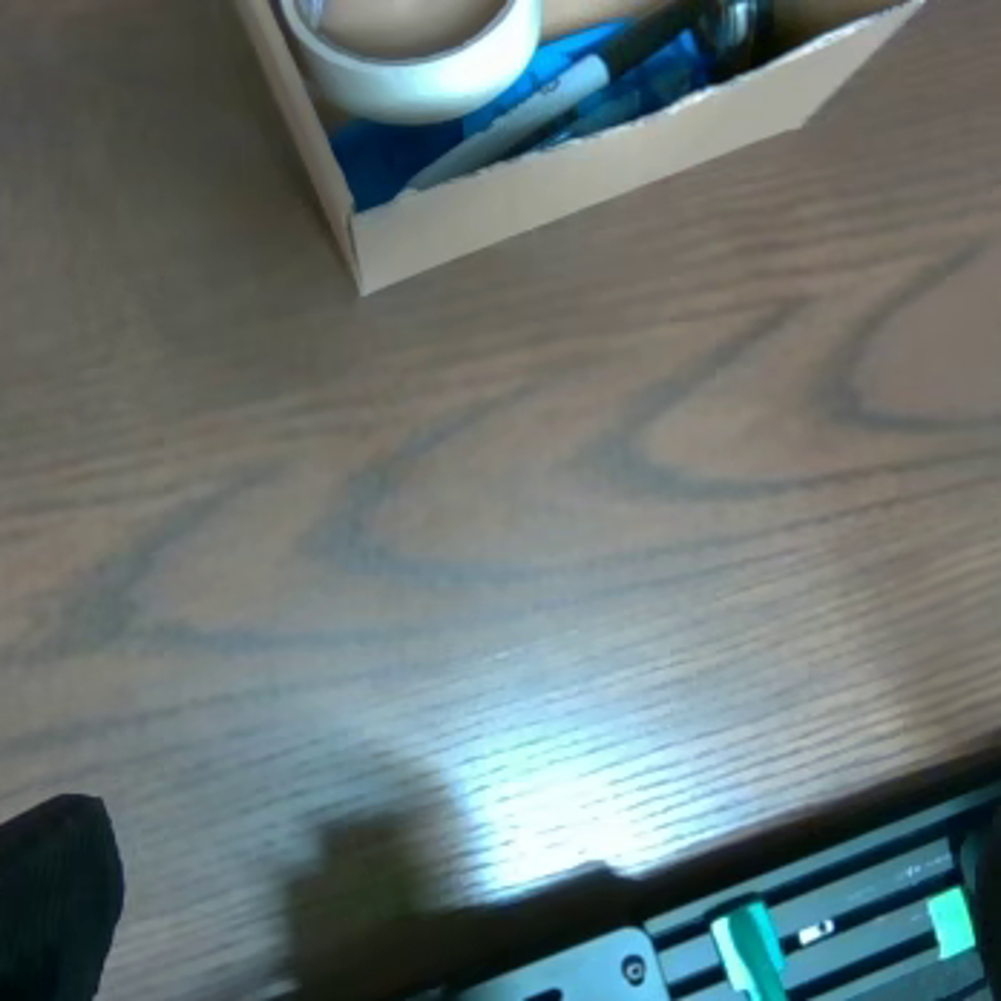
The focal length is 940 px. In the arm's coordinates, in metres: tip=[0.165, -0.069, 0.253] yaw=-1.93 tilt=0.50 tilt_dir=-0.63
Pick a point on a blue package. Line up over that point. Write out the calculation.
Blue package: at (389, 153)
Going straight down, the gripper lands at: (435, 628)
Error right in the image ~ -0.020 m
Error up in the image ~ 0.174 m
Image right, in the arm's axes = (cos(yaw), sin(yaw)) = (cos(-1.93), sin(-1.93)) = (-0.352, -0.936)
Image up, in the arm's axes = (-sin(yaw), cos(yaw)) = (0.936, -0.352)
Move = error right * image right + error up * image up = -0.020 * (-0.352, -0.936) + 0.174 * (0.936, -0.352) = (0.170, -0.043) m
Target = tip + move = (0.165, -0.069) + (0.170, -0.043) = (0.335, -0.112) m
Length of the move = sqrt(0.170**2 + (-0.043)**2) = 0.175 m
Lined up to begin with (within 0.02 m)? 0.175 >= 0.02, so no
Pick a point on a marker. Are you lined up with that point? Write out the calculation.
Marker: at (504, 128)
Going straight down, the gripper lands at: (435, 628)
Error right in the image ~ 0.021 m
Error up in the image ~ 0.179 m
Image right, in the arm's axes = (cos(yaw), sin(yaw)) = (cos(-1.93), sin(-1.93)) = (-0.352, -0.936)
Image up, in the arm's axes = (-sin(yaw), cos(yaw)) = (0.936, -0.352)
Move = error right * image right + error up * image up = 0.021 * (-0.352, -0.936) + 0.179 * (0.936, -0.352) = (0.160, -0.083) m
Target = tip + move = (0.165, -0.069) + (0.160, -0.083) = (0.325, -0.152) m
Length of the move = sqrt(0.160**2 + (-0.083)**2) = 0.180 m
Lined up (within 0.02 m)? 0.180 >= 0.02, so no
